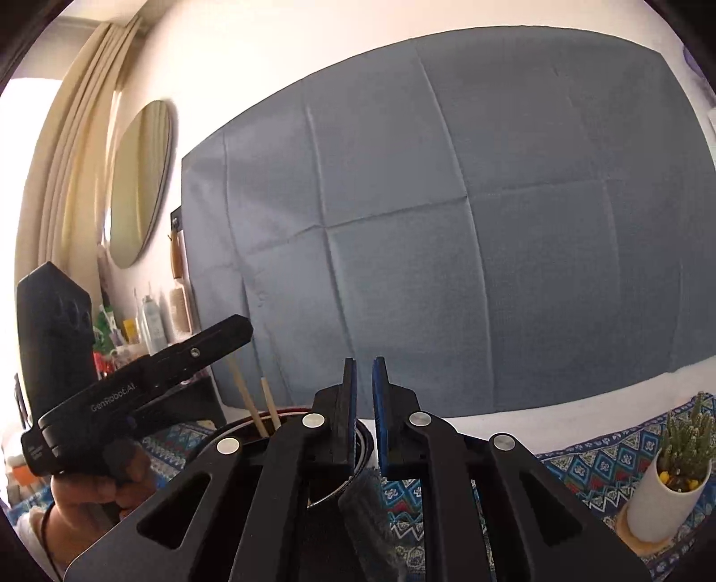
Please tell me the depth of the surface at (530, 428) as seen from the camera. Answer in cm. approx. 31.2 centimetres
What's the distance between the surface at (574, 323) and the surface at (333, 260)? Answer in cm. approx. 35.8 centimetres
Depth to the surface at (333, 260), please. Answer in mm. approx. 401 millimetres
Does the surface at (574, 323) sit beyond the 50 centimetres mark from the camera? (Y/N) N
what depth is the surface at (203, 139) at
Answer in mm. approx. 489 millimetres
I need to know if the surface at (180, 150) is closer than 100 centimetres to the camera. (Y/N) Y
